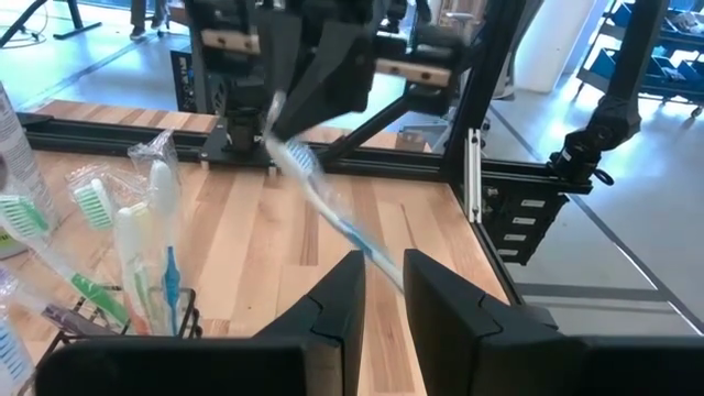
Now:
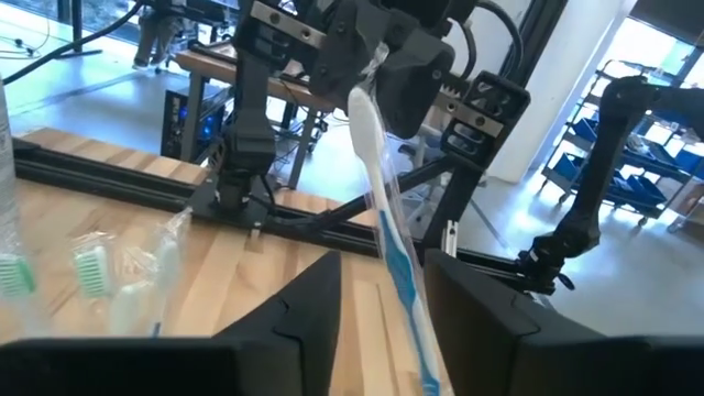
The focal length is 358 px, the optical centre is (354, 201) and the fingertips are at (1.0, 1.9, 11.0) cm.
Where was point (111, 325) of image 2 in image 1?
[117, 246]
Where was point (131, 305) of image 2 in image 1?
[132, 226]
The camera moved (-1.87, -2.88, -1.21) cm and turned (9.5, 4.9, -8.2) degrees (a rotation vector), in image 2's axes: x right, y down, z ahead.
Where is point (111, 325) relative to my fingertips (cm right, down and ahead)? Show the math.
Match in image 1: (117, 246)
Lens distortion: small
With the camera's turn undone = (117, 246) rotated by (-9.5, -4.9, 8.2) degrees = (54, 272)
Disparity in x = 54 − 111 = -57 px
Pixels from centre = 54 − 354 = -300 px
Depth = (focal length × move right − pixels from centre × move ahead) / disparity = (358 × (-1.87) − (-300) × (-1.21)) / (-57) = (-669.46 − 363) / (-57) = -1032.46 / (-57) = 18.1 cm
Right of the camera ≈ -12.5 cm
Down from the camera ≈ 6.4 cm
Offset = (right, down, depth) − fingertips = (-12.5, 6.4, 18.1) − (1.0, 1.9, 11.0) = (-13.5, 4.5, 7.1) cm
Would closing now pinch that exact spot? no
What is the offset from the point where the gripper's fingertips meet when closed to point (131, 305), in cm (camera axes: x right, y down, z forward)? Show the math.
Match in image 1: (132, 226)
Lens distortion: small
With the camera's turn undone = (132, 226) rotated by (-9.5, -4.9, 8.2) degrees = (76, 253)
Disparity in x = 76 − 131 = -55 px
Pixels from centre = 76 − 354 = -278 px
Depth = (focal length × move right − pixels from centre × move ahead) / disparity = (358 × (-1.87) − (-278) × (-1.21)) / (-55) = (-669.46 − 336.38) / (-55) = -1005.84 / (-55) = 18.3 cm
Right of the camera ≈ -11.6 cm
Down from the camera ≈ 5.4 cm
Offset = (right, down, depth) − fingertips = (-11.6, 5.4, 18.3) − (1.0, 1.9, 11.0) = (-12.6, 3.5, 7.3) cm
Would closing now pinch that exact spot? no
